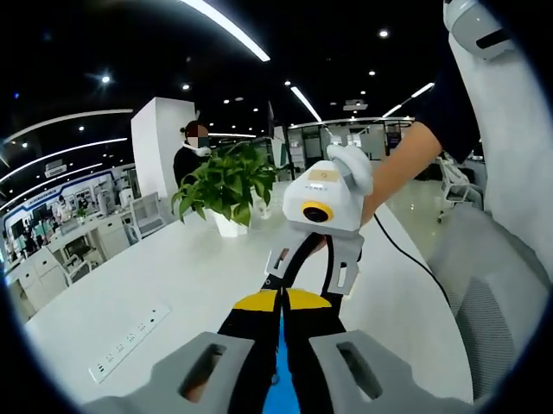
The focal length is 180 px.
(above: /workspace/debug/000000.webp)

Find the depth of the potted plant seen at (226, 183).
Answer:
Its depth is about 0.54 m.
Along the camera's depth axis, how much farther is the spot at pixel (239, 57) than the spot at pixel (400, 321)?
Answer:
Something like 2.01 m.
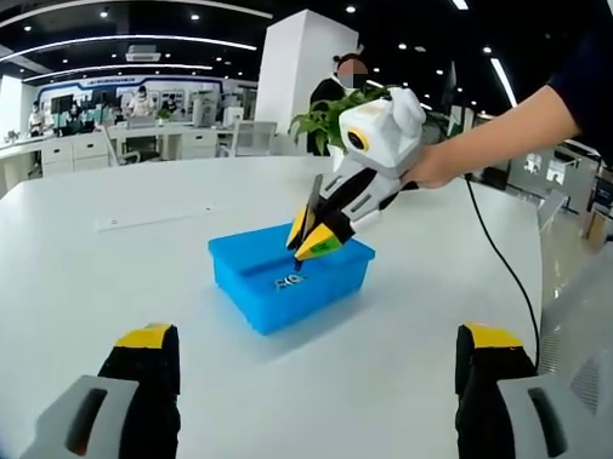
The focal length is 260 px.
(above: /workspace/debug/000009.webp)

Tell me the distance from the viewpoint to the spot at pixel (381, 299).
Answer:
Around 0.30 m.
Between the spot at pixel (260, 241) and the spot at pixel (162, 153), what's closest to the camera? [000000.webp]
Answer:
The spot at pixel (260, 241) is closest.
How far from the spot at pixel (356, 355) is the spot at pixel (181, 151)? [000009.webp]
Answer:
roughly 2.68 m
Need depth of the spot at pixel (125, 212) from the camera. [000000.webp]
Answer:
About 1.87 m.
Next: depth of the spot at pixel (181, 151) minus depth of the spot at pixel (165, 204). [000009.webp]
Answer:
It's 1.86 m farther away.
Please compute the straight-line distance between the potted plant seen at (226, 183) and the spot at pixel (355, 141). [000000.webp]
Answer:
About 5.83 m, straight-line.
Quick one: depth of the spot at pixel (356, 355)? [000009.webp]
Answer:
The spot at pixel (356, 355) sits about 0.22 m away.
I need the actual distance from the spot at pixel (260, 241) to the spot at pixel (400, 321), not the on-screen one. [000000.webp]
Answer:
It's about 0.49 m.
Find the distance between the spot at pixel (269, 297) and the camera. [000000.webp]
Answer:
The depth is 0.10 m.
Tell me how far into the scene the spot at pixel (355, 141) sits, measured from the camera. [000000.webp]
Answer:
I'd say 5.30 m.
